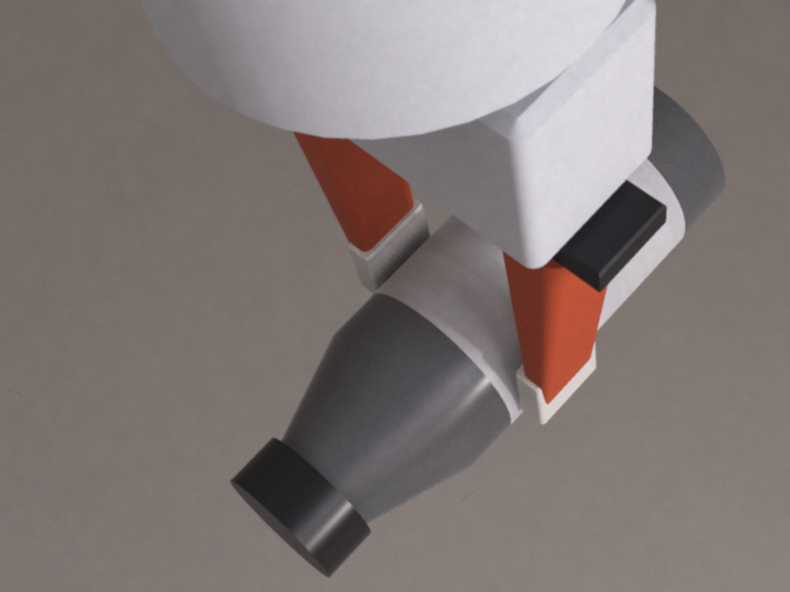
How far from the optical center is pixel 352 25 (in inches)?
6.46

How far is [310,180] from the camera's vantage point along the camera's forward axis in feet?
3.141

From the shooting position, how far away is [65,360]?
2.700 ft

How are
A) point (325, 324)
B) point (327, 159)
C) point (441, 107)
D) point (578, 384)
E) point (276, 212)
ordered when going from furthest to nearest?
1. point (276, 212)
2. point (325, 324)
3. point (578, 384)
4. point (327, 159)
5. point (441, 107)

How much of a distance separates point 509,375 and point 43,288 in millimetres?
624

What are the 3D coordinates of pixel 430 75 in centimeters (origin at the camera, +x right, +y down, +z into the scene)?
(0.4, -2.8, 17.4)

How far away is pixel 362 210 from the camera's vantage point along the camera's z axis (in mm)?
296

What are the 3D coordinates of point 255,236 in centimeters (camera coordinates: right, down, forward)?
(-9.1, -3.9, 91.1)

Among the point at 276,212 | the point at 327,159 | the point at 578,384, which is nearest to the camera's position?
the point at 327,159

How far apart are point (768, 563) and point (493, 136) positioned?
56.8 cm

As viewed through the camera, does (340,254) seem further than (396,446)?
Yes

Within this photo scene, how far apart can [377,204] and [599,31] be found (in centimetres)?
11.8

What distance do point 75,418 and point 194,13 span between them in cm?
64.2

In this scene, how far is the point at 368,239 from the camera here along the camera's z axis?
1.000 ft

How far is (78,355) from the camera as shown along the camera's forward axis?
32.51 inches

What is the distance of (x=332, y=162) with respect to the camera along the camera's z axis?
0.905 ft

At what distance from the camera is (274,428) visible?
780mm

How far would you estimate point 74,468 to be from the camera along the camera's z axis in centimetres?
75.8

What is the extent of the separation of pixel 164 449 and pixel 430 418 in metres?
0.499

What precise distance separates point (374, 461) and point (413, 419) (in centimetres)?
1.2

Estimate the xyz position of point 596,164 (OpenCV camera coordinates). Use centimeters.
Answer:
(3.1, -2.0, 21.1)

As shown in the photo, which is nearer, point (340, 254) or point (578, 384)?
point (578, 384)

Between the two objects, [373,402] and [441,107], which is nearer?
[441,107]
